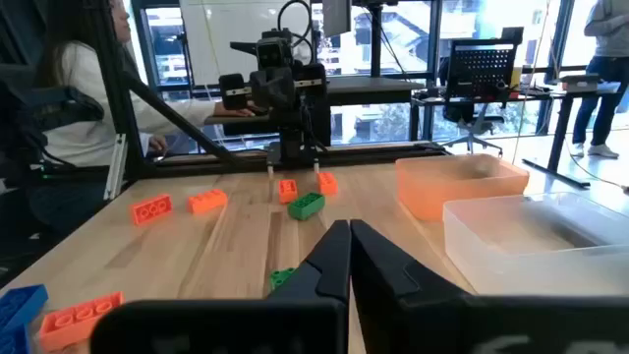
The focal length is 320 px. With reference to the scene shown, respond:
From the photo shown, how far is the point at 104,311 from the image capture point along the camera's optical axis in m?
0.303

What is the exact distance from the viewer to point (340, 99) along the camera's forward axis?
110.2 centimetres

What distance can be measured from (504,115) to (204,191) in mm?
3704

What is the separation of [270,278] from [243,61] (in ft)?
10.211

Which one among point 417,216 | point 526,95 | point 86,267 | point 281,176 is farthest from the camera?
point 526,95

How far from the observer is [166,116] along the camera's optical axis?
680mm

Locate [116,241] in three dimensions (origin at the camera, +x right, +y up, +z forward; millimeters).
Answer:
(-304, -95, 469)

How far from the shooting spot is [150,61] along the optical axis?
335.5cm

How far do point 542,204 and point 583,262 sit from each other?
0.135m

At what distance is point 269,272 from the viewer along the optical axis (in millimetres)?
389

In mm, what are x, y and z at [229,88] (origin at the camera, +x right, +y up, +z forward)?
(-149, 144, 517)

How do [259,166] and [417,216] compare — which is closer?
[417,216]

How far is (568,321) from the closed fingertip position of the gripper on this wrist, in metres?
0.076

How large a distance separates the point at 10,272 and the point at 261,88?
41.0cm

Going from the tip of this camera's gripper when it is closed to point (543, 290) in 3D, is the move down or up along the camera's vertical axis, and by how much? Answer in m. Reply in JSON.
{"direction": "down", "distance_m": 0.096}

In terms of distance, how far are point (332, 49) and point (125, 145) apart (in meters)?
2.933

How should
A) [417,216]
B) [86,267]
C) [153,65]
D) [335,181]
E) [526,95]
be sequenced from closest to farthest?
[86,267]
[417,216]
[335,181]
[526,95]
[153,65]

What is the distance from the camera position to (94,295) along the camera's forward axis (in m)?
0.359

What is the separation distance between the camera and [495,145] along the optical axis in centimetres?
356.9

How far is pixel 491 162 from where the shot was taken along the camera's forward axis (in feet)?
1.923

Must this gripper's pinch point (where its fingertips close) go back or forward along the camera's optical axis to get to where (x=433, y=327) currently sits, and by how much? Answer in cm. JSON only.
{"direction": "back", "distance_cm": 6.5}

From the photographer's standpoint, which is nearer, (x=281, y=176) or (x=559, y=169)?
(x=281, y=176)

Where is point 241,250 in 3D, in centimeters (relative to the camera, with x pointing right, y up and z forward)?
(-11.0, -10.1, 43.8)

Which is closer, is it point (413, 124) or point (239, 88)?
point (239, 88)

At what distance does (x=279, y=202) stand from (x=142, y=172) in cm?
36.0

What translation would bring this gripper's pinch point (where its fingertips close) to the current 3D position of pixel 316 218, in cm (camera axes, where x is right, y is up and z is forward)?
(-1.7, -4.9, 40.9)

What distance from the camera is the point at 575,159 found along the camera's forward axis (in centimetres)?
321.6
